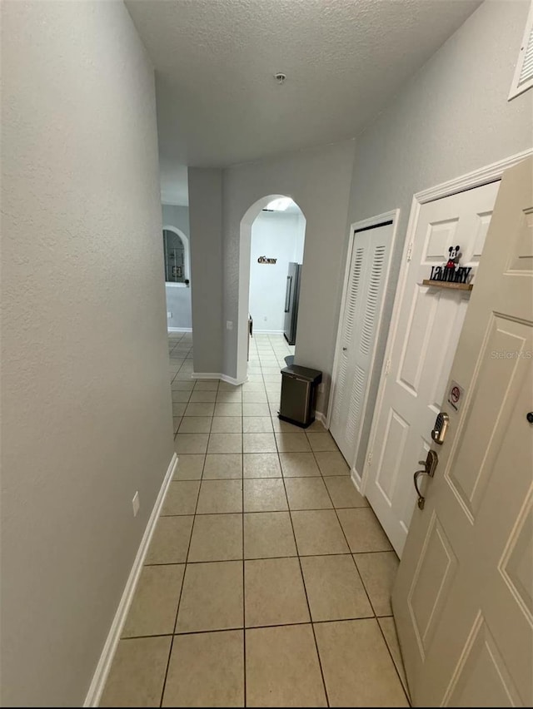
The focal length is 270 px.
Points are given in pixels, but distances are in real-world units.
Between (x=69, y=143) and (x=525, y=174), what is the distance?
51.1 inches

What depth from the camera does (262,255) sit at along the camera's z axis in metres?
5.91

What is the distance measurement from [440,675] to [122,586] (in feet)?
4.17

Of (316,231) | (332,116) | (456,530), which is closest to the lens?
(456,530)

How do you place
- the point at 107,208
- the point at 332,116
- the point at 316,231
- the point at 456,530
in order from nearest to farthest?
the point at 456,530 → the point at 107,208 → the point at 332,116 → the point at 316,231

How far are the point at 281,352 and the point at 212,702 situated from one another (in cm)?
466

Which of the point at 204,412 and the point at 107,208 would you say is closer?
the point at 107,208

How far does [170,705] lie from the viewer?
0.63 m

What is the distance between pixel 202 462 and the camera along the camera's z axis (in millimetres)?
2336

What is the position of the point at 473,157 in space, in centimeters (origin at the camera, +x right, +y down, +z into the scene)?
(84, -80, 110)

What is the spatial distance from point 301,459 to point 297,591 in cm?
107

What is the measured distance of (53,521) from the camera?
785 mm

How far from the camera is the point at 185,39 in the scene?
1.32m

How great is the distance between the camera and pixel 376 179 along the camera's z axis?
6.27 ft

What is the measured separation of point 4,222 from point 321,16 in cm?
151

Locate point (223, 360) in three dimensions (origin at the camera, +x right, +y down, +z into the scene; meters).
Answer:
(-0.62, 0.09, 3.93)

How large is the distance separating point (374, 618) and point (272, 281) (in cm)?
566

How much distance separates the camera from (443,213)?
1.27m

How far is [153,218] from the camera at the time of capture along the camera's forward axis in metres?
1.58

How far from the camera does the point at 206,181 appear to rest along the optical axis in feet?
10.6

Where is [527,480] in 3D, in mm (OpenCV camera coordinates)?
(610, 295, 634)

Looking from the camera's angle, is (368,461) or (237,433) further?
(237,433)

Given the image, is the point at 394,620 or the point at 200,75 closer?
the point at 394,620
